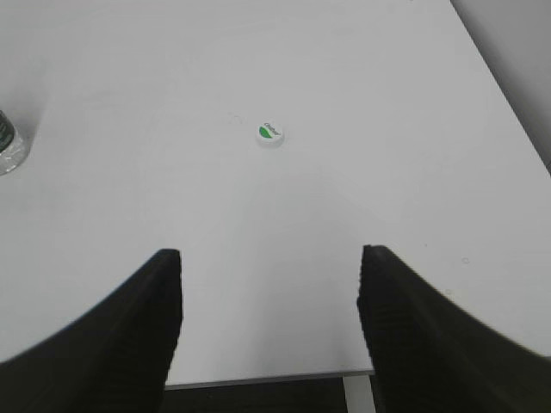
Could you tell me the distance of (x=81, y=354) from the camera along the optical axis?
7.1 centimetres

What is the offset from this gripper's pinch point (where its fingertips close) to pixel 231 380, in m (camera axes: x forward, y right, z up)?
(0.207, -0.035, -0.121)

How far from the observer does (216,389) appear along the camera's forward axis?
33.0cm

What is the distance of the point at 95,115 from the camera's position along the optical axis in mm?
488

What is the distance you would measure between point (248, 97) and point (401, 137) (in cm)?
18.6

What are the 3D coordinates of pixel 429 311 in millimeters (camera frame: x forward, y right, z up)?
(84, 30, -24)

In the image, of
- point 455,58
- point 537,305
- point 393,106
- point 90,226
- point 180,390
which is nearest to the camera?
point 180,390

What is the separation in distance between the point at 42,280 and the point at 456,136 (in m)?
0.443

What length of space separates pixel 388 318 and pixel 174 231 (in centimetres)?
32.8

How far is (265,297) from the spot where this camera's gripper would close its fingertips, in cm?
25.3

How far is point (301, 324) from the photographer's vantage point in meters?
0.352

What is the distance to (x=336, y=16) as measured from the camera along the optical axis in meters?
0.611

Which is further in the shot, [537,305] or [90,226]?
[90,226]

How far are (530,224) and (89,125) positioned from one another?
0.473 meters

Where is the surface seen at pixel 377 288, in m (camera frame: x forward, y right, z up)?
(0.105, 0.025, -0.024)

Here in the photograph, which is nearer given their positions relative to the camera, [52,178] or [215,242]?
[215,242]

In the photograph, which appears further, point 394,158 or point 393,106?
point 393,106

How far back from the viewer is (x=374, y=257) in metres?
0.108

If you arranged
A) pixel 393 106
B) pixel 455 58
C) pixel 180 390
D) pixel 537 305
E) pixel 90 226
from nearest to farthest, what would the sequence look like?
pixel 180 390 → pixel 537 305 → pixel 90 226 → pixel 393 106 → pixel 455 58

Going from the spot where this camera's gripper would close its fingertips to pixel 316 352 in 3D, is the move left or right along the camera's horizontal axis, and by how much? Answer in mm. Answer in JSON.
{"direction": "right", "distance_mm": 32}

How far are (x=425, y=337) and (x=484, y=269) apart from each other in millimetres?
349

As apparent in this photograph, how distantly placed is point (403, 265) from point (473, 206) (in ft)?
1.177

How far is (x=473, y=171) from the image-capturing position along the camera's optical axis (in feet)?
1.475

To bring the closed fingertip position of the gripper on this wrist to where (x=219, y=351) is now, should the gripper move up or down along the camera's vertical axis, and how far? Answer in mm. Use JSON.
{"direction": "down", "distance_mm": 103}

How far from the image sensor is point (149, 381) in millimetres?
92

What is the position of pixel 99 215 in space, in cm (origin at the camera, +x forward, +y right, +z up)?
(41.0, -17.2, -2.4)

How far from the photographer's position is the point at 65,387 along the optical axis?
6.1cm
